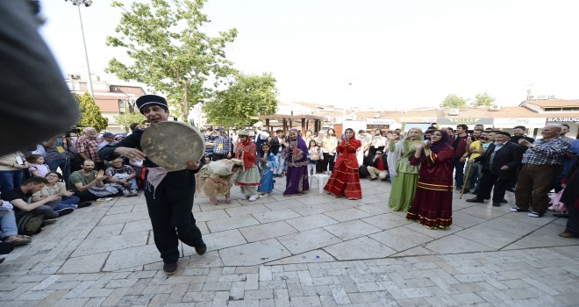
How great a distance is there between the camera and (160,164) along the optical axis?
2.76m

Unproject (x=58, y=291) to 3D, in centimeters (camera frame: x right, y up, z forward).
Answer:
(-246, -147, 265)

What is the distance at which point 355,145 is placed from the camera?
20.7 ft

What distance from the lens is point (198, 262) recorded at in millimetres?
3223

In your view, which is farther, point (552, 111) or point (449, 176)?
point (552, 111)

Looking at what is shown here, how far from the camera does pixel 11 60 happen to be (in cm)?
42

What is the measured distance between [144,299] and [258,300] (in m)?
1.15

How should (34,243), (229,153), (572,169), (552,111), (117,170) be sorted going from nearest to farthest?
(34,243) → (572,169) → (117,170) → (229,153) → (552,111)

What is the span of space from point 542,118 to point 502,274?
105 ft

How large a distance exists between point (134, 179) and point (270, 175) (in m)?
3.78

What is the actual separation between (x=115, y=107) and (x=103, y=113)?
2025 millimetres

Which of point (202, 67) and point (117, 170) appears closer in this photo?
point (117, 170)

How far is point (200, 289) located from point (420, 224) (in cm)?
385

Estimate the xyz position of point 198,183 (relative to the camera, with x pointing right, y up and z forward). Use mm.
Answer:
(-2149, -716, 5902)

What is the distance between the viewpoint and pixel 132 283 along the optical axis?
2.78m

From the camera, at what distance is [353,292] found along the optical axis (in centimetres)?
263

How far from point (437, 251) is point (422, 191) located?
1302 mm

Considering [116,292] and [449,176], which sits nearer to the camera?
[116,292]

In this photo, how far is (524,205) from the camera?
18.0ft

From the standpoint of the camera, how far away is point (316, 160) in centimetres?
959

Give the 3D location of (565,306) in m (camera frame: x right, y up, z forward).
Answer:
(2.74, -1.52, 2.48)

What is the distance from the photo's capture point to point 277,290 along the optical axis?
2.65 metres

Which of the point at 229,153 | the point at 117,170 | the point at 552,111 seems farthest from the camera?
the point at 552,111
